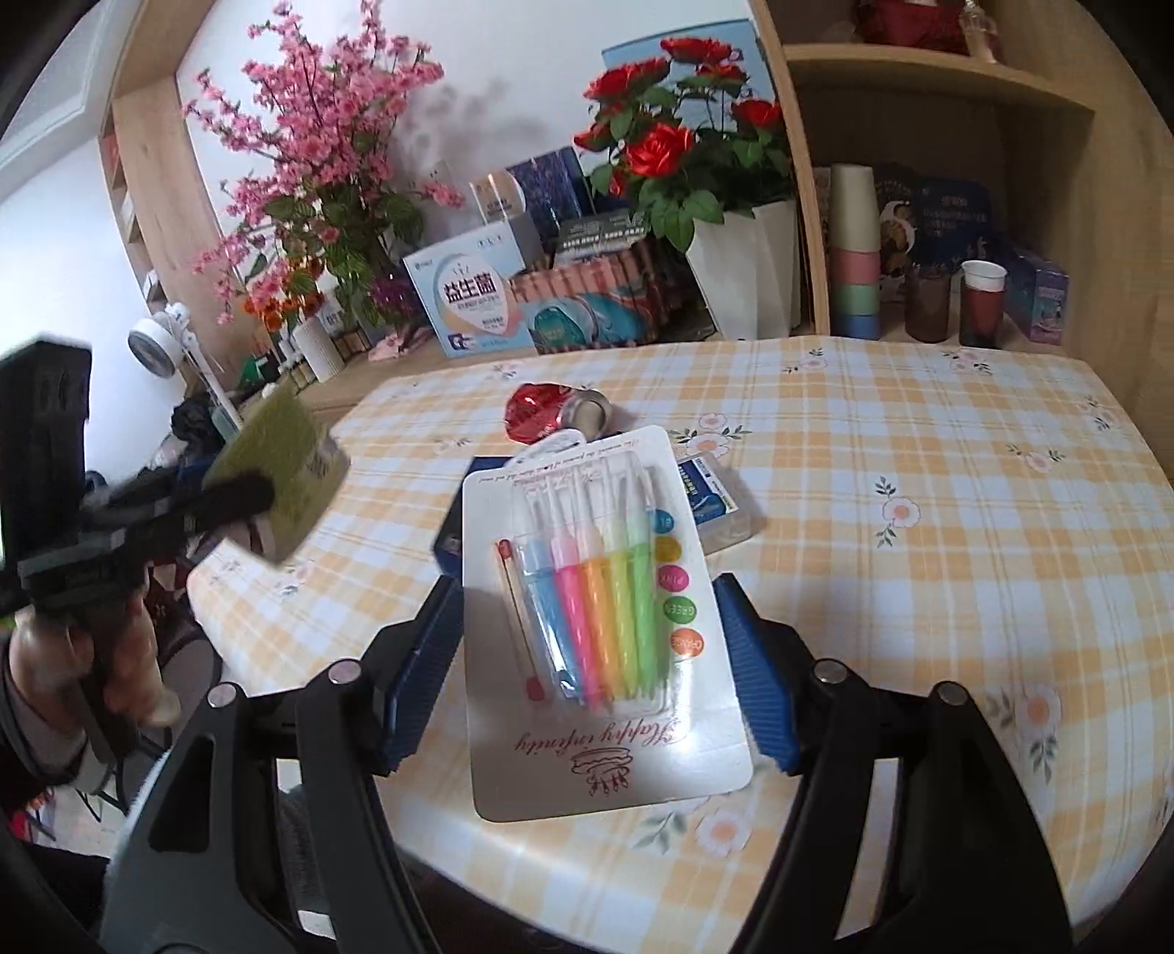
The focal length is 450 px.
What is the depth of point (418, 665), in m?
0.081
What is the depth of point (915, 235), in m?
0.487
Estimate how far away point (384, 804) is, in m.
0.205
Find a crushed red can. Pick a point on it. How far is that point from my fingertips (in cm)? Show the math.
Where the fingertips would meet: pixel (592, 595), depth ~ 12.9 cm
Crushed red can: pixel (536, 409), depth ~ 44.8 cm
Forward = object depth - fingertip depth = 44.8 - 12.9 = 31.9 cm
Right of the fingertips ~ -5.3 cm
Down from the fingertips ~ -9.8 cm
Distance = sqrt(forward**2 + right**2 + down**2) = sqrt(31.9**2 + (-5.3)**2 + (-9.8)**2) = 33.8 cm
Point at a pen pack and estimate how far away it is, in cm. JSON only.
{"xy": [596, 664], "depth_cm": 10.2}
